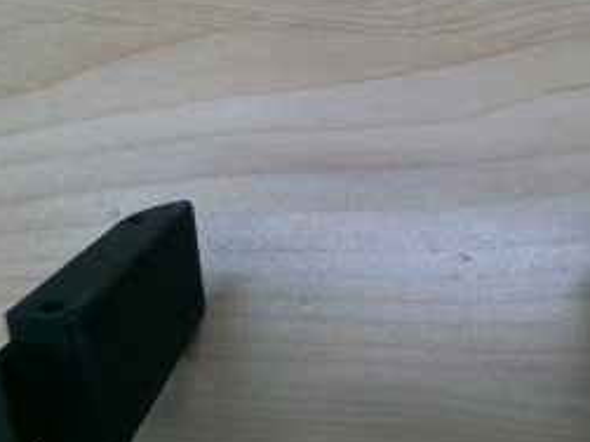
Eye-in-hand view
* **the surface at (320, 184) ↔ the surface at (74, 280) distance:** 58 millimeters.
* **the surface at (78, 222) distance from lens:** 117 millimeters.
* **the surface at (135, 276) depth:** 73 millimeters.
* **the surface at (518, 215) depth from viewpoint:** 105 millimeters.
* **camera range to the surface at (295, 182):** 115 millimeters.
* **the surface at (74, 280) camera distance:** 68 millimeters.
* **the surface at (480, 335) distance from viewpoint:** 95 millimeters.
